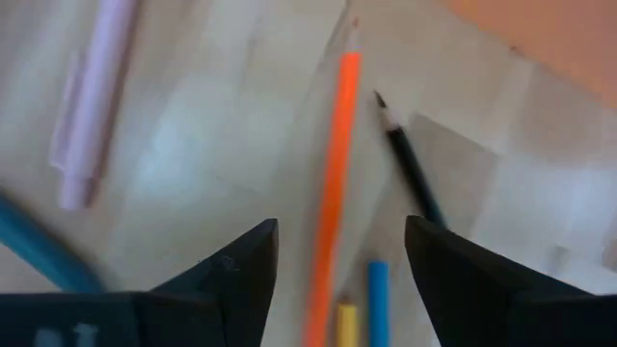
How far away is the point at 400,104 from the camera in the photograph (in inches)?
5.06

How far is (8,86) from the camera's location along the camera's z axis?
0.329 ft

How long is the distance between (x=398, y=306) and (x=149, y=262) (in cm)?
9.8

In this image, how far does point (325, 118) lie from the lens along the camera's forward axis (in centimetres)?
12.2

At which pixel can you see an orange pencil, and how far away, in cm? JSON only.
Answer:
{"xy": [332, 183], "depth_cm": 12.1}

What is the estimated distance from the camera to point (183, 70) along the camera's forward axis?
11.1cm

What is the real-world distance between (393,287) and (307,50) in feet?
0.333

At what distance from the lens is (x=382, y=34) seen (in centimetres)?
12.6

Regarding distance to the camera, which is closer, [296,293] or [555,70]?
[296,293]

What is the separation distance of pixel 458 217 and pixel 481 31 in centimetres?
8.2

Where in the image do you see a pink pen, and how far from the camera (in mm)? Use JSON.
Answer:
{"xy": [92, 96], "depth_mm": 102}

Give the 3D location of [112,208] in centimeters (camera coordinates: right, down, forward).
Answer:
(-6.9, 1.1, 10.7)

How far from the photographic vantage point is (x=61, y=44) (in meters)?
0.103

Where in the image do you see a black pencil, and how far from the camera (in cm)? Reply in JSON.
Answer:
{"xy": [413, 173], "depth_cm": 12.7}

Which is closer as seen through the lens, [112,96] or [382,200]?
[112,96]

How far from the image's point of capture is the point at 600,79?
0.150m

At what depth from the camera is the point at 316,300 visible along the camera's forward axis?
0.119 m

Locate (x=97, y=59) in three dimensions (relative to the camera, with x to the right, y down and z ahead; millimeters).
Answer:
(-71, -39, 103)

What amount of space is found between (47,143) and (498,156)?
0.575 feet
